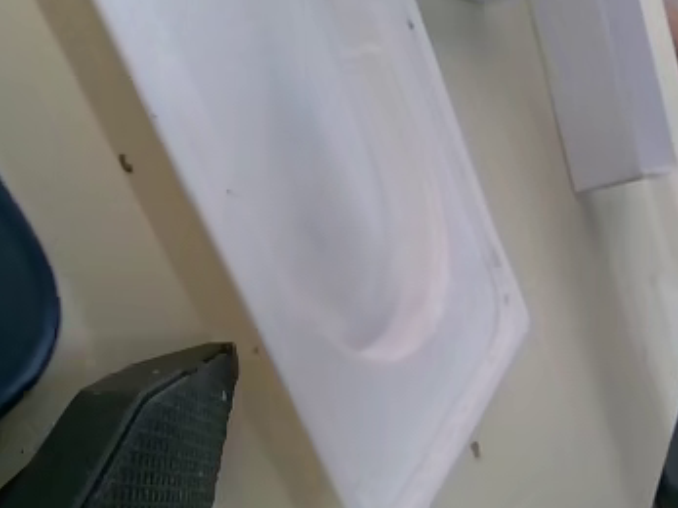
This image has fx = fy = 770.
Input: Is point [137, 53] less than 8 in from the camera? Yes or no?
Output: Yes
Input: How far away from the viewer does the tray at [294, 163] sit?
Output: 4.9 in
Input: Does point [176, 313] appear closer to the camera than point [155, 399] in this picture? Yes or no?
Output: No
